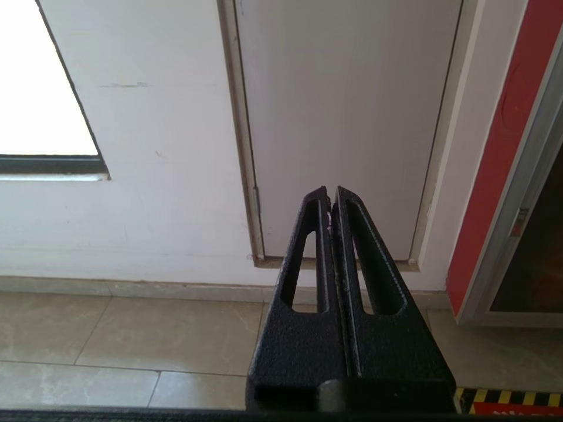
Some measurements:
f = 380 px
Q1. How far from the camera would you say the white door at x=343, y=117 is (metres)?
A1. Its depth is about 1.016 m.

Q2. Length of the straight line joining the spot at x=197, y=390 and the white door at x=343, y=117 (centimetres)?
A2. Roughly 94.8 cm.

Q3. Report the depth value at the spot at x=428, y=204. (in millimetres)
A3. It's 1155 mm away.

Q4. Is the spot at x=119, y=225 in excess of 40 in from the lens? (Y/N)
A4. Y

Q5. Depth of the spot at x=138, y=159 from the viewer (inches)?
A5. About 44.6 in.

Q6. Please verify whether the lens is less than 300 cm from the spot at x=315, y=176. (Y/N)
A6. Y

